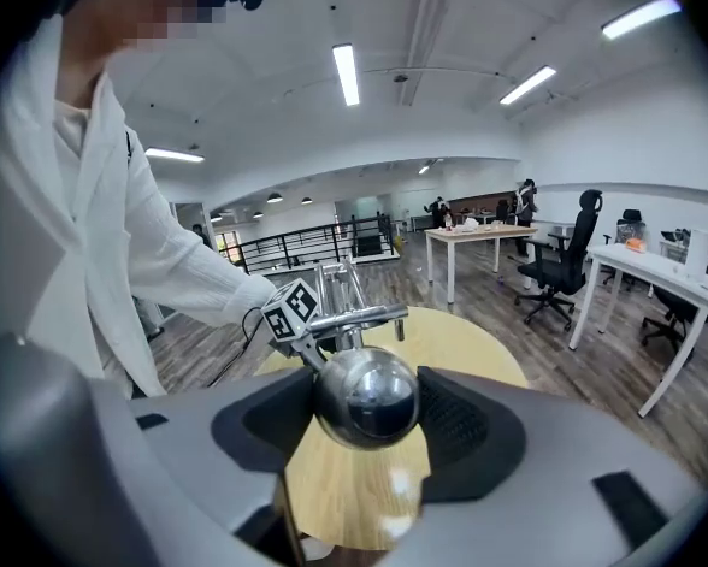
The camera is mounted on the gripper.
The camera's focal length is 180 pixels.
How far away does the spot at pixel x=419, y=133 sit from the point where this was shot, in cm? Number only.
315.5
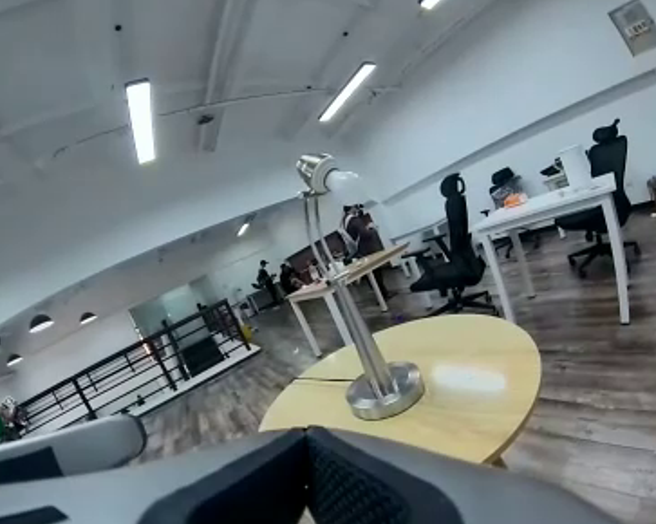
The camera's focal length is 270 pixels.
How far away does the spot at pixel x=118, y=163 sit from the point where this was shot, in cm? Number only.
354.4
